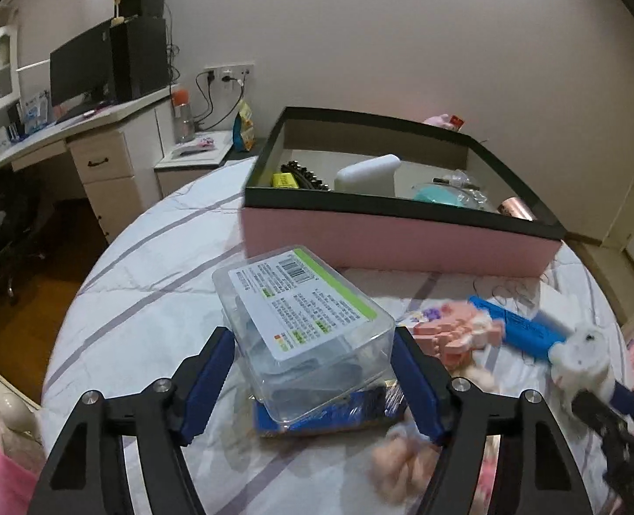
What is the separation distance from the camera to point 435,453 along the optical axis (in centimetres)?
7.1

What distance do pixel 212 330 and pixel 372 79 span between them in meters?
1.282

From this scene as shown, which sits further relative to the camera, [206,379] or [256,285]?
[256,285]

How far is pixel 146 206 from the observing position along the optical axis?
89.6 cm

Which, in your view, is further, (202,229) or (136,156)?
(136,156)

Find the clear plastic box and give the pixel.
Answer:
(304, 329)

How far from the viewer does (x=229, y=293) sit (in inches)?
4.59

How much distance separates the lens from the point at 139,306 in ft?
0.480

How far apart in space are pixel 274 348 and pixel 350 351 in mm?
27

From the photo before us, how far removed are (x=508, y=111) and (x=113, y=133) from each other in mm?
1854

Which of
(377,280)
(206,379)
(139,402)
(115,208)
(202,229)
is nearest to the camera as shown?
(139,402)

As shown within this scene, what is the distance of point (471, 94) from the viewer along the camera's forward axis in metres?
1.039

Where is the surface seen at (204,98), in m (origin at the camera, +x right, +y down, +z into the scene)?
(-0.532, -0.765, 1.053)

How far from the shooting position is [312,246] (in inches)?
7.01

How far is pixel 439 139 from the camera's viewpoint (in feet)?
1.095

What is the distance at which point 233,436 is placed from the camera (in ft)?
0.335

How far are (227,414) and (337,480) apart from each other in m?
0.061

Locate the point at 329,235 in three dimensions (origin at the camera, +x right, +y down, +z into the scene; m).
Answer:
(0.008, -0.014, 0.172)
